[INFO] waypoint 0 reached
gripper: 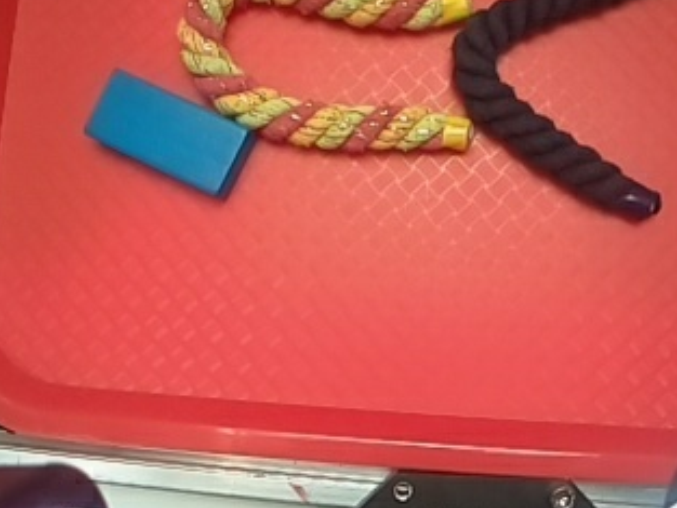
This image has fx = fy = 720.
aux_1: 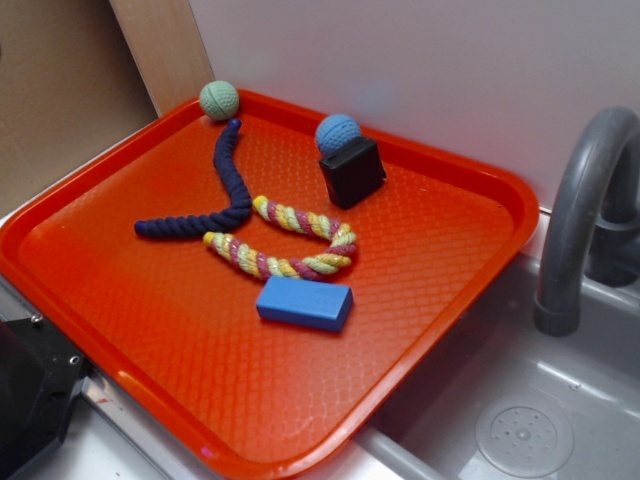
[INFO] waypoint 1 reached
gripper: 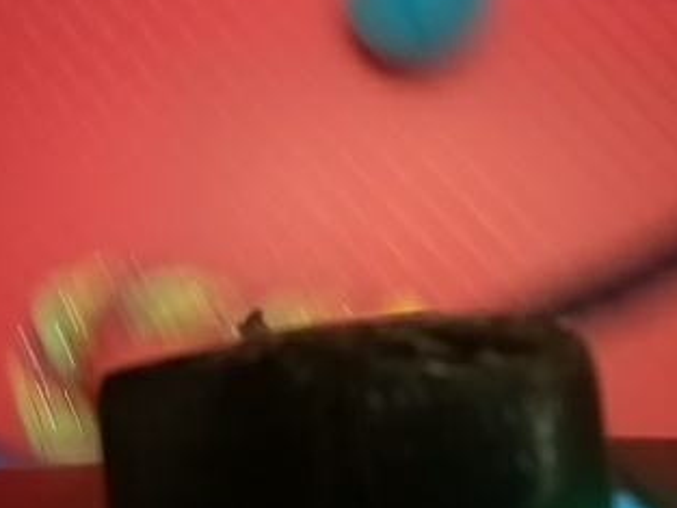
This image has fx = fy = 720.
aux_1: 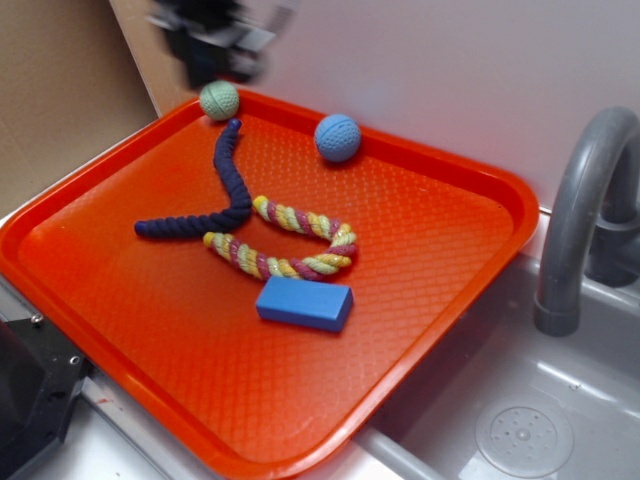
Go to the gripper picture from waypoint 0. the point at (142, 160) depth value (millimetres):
287
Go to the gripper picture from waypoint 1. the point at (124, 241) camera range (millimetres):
205
